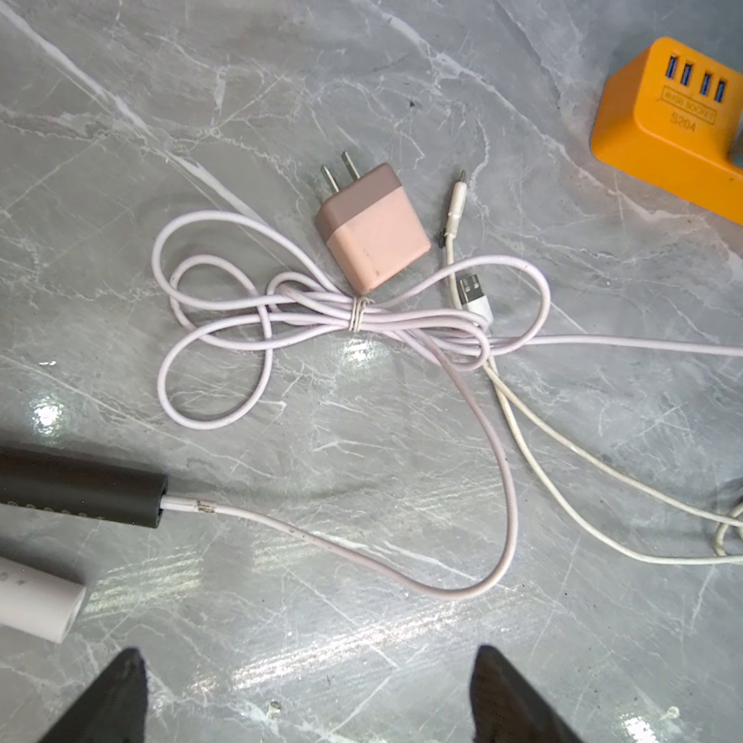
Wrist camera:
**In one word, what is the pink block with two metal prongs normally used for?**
Charging

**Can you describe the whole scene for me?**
A bundled pale cable, a pink plug and a thinner off-white cable lie on a shiny grey surface. An orange block with a row of USB ports is at the upper right, and a black object and a white object poke in from the left. Two dark gripper tips are visible along the bottom edge.

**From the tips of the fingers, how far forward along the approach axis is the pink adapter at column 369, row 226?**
6.9 inches

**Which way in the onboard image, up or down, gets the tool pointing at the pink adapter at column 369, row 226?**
up

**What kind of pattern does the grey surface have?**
It has a marble-like pattern of white veins.

